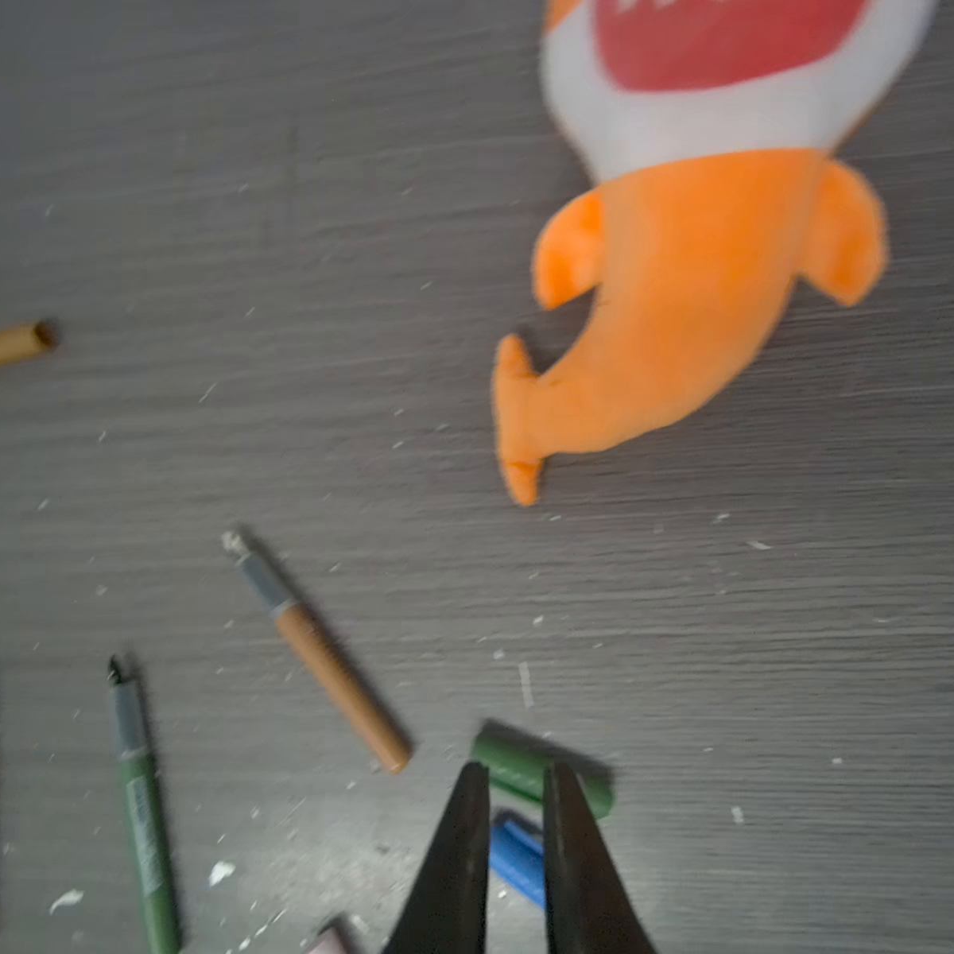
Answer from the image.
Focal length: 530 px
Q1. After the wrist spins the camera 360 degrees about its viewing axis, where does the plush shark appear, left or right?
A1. right

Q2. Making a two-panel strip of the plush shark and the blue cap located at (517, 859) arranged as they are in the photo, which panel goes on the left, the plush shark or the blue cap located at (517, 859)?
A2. the blue cap

